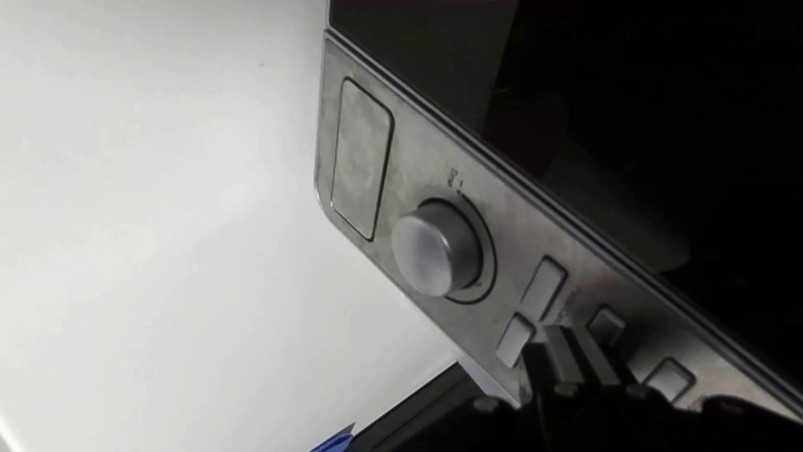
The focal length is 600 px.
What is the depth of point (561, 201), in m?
0.165
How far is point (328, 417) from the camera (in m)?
0.495
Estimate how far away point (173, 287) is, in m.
0.257
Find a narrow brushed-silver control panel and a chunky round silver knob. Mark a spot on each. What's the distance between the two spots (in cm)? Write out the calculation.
Narrow brushed-silver control panel: at (518, 231), depth ≈ 18.1 cm
Chunky round silver knob: at (434, 247), depth ≈ 19.7 cm
Gap in the image plane ≈ 2.6 cm
Depth gap = 19.7 - 18.1 = 1.6 cm
Distance = sqrt(gap in the image plane^2 + depth gap^2) = sqrt(2.6^2 + 1.6^2) = 3.1 cm
